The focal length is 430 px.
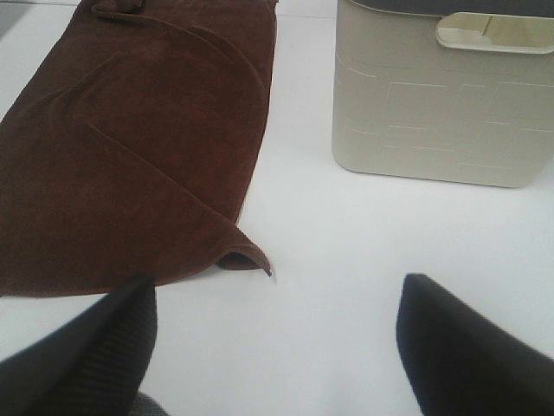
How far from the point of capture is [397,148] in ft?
1.387

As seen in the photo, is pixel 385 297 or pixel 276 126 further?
pixel 276 126

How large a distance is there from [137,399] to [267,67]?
1.408 ft

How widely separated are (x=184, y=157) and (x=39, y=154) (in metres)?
0.159

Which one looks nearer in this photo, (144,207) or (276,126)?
(144,207)

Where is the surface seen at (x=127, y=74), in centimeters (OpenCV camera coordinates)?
(-19.7, -15.7, 57.5)

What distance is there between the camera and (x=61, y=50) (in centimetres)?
60.9

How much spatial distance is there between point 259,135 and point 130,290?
1.351ft

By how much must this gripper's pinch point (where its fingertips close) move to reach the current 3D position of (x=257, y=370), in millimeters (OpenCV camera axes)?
(-16, 107, 220)

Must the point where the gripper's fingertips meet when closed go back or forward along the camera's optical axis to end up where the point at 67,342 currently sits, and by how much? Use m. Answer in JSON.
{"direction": "back", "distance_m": 0.039}

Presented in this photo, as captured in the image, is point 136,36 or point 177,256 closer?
point 177,256

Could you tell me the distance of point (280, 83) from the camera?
0.568 m

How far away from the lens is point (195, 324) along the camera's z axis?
36.3 centimetres

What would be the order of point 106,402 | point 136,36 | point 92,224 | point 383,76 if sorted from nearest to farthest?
point 106,402
point 383,76
point 92,224
point 136,36

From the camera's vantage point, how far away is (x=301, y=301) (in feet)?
1.235

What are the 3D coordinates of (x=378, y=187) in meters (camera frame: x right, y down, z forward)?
(0.107, -0.006, 0.457)

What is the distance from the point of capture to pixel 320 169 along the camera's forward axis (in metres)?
0.474

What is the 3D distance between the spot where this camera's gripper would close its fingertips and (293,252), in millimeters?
288

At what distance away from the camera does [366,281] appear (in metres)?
0.389

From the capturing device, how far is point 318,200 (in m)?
0.446

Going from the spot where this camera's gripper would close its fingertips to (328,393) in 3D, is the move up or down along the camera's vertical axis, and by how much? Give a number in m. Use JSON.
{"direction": "down", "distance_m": 0.120}

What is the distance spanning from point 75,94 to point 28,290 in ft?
0.882

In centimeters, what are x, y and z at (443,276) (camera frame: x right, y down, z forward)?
(15.0, 7.5, 39.2)

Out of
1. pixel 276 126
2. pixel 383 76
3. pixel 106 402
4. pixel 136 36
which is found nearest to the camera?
pixel 106 402

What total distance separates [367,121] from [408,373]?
310mm

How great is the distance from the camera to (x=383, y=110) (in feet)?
1.260

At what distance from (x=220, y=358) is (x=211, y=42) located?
0.444 metres
